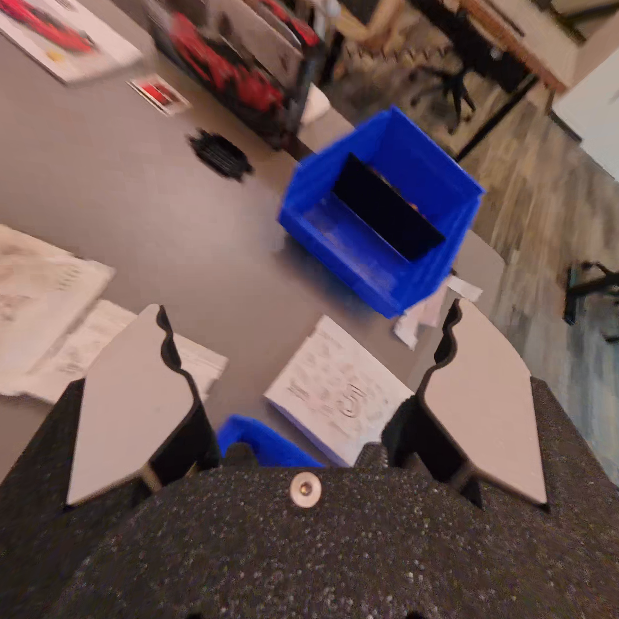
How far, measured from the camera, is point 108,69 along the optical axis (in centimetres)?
37.6

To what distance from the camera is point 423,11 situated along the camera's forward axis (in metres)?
1.161

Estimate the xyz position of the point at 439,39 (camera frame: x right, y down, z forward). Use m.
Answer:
(1.387, -2.879, 2.779)

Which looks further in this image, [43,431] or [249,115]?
[249,115]

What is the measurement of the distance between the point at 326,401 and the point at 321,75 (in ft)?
7.413

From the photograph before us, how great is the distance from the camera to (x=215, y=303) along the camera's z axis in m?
0.318

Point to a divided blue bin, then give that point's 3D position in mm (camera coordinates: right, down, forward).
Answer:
(379, 213), at (114, -156, 423)

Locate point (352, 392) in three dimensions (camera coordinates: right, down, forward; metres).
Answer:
(0.052, 0.102, 0.321)

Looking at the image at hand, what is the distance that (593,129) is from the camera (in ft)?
9.989

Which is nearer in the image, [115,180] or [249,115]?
[115,180]

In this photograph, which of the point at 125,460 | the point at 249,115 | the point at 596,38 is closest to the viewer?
the point at 125,460

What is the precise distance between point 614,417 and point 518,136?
2663 millimetres

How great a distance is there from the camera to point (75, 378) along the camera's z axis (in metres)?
0.242

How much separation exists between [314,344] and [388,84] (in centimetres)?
263.4

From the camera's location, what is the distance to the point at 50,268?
0.271 metres

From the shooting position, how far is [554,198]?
2.424 meters

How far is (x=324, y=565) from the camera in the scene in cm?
4.1

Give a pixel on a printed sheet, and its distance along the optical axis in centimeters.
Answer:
[339, 385], 32.3 centimeters

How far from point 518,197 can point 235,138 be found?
2.657 meters
